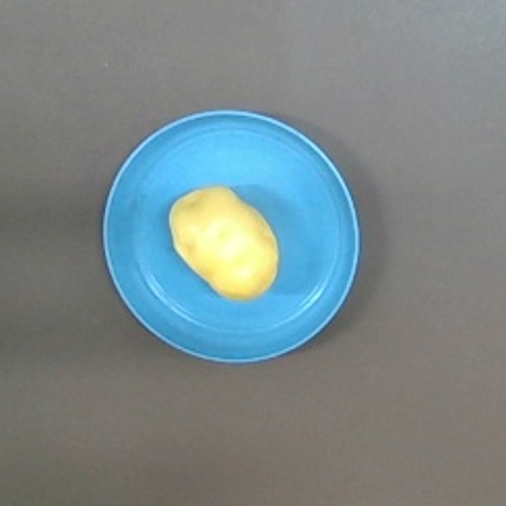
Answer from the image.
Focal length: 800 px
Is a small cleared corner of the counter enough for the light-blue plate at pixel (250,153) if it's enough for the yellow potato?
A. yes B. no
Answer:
B
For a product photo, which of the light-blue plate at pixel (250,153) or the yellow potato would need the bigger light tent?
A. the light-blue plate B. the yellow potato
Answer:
A
